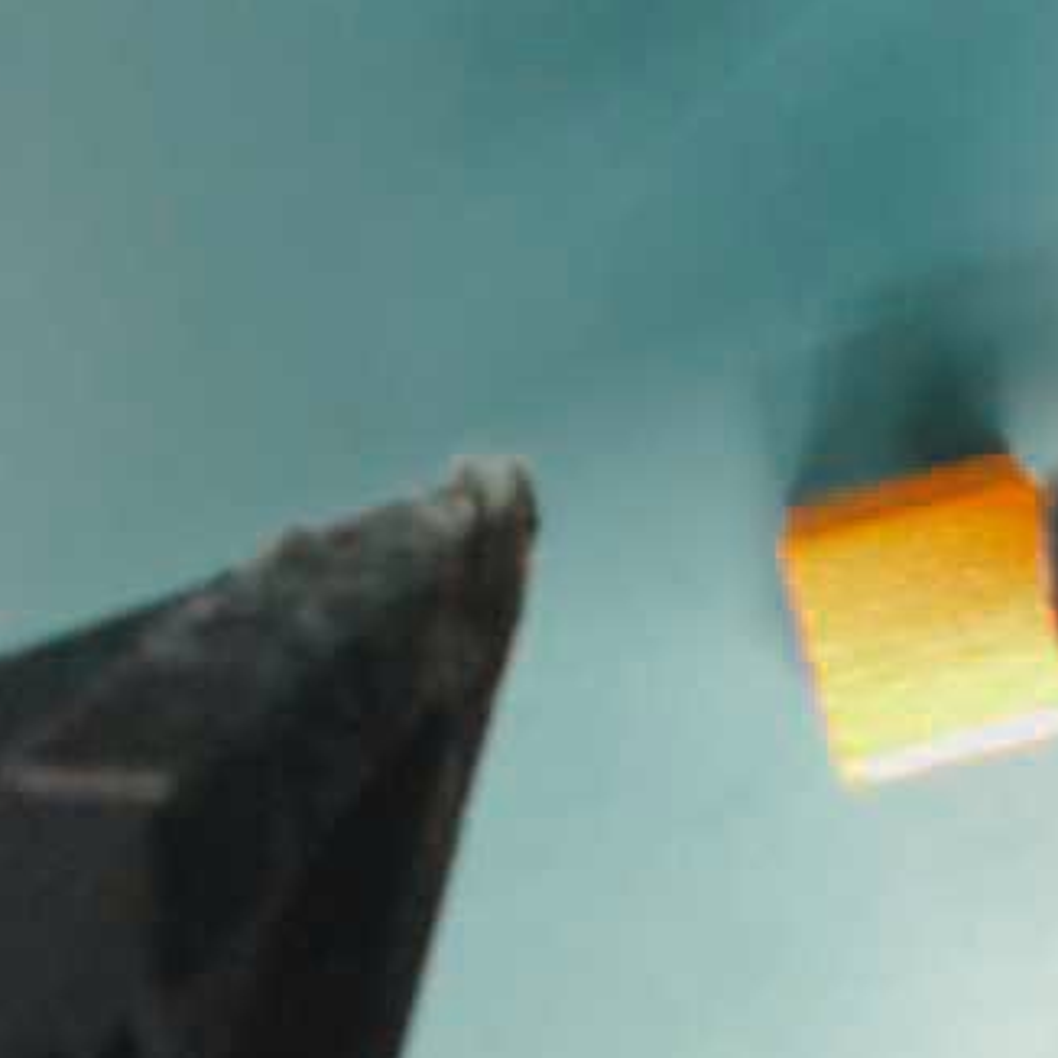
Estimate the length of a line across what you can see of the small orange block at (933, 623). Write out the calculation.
Actual size ≈ 2.9 cm
Endpoints: (897, 482), (969, 758)
Apparent size = sqrt((969 - 897)^2 + (758 - 482)^2) = 285 px
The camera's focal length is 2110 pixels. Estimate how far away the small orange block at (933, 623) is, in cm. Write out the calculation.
Distance from the camera = focal length * actual size / apparent size = 2110 * 2.9 / 285 = 21.5 cm
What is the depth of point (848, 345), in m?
0.22
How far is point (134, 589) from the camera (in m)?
0.23
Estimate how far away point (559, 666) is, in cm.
22.7
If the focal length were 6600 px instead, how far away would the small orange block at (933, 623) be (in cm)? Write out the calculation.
Distance from the camera = focal length * actual size / apparent size = 6600 * 2.9 / 285 = 67.2 cm
